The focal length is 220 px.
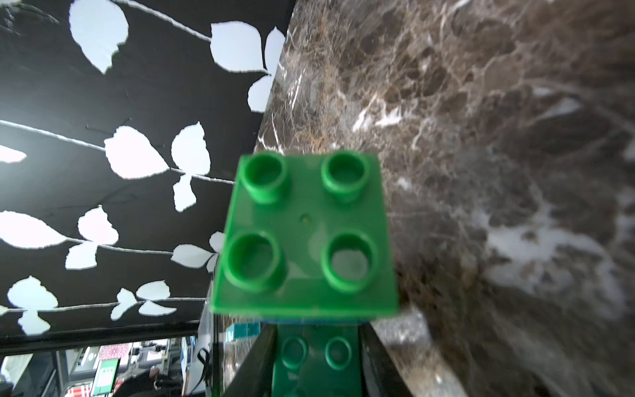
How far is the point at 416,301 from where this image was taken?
0.104 m

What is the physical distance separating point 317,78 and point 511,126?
0.192m

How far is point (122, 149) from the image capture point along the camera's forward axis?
41.5 cm

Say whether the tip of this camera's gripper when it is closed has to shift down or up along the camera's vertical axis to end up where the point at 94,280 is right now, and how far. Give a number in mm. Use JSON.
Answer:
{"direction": "down", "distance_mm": 122}

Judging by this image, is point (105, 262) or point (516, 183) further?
point (105, 262)

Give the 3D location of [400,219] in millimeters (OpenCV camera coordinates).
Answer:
(46, 8, 119)

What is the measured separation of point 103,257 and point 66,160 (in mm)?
223

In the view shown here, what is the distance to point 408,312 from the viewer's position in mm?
107

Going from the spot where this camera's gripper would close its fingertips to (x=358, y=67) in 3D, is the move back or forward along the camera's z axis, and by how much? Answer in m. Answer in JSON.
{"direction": "forward", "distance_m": 0.078}

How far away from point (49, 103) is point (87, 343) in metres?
0.584

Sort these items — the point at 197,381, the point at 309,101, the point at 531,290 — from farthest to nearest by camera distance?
the point at 197,381
the point at 309,101
the point at 531,290

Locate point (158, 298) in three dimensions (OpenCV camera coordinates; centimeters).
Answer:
(-44.1, 25.1, 63.3)

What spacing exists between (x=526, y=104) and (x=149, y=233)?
644 millimetres

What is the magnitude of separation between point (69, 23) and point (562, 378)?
0.564 meters

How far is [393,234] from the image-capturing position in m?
0.122

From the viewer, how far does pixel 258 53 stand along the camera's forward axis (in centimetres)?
40.9

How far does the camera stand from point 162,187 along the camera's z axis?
1.562 feet

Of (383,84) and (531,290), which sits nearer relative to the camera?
(531,290)

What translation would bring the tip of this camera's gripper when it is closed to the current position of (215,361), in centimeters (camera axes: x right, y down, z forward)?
(-19.1, 23.3, 33.5)

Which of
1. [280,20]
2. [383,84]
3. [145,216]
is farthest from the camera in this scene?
[145,216]

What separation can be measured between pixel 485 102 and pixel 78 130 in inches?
21.99

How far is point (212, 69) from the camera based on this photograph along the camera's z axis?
1.305ft

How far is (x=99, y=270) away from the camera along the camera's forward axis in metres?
0.527

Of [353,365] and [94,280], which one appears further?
[94,280]

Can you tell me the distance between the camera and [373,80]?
0.155 m

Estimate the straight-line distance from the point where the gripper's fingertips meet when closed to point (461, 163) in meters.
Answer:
0.092

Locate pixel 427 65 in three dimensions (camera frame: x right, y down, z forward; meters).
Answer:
(0.060, -0.068, 0.118)
